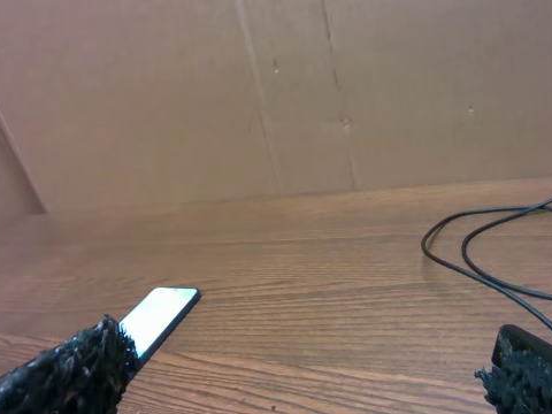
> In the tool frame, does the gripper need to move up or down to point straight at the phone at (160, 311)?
Down
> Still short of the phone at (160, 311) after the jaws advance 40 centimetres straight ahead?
No
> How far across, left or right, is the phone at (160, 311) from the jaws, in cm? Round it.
Left by 18 centimetres
